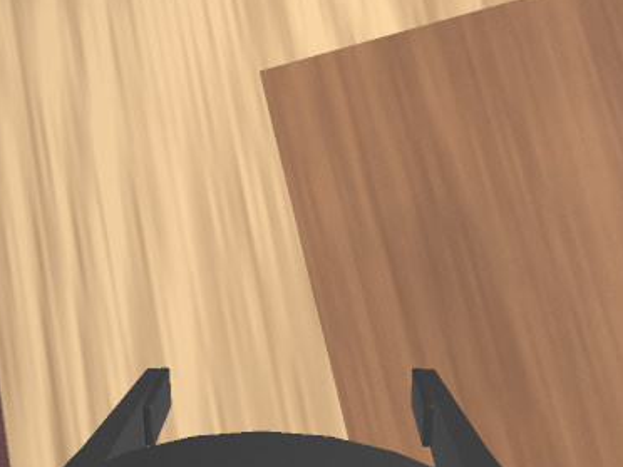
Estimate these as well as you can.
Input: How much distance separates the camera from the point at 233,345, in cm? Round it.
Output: ~17 centimetres
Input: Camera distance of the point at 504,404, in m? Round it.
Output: ~0.16 metres
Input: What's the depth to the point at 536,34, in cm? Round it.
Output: ~16 centimetres
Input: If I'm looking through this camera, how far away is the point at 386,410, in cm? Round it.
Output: ~16 centimetres
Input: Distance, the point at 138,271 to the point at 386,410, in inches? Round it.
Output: ~3 inches
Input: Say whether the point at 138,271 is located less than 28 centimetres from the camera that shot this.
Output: Yes
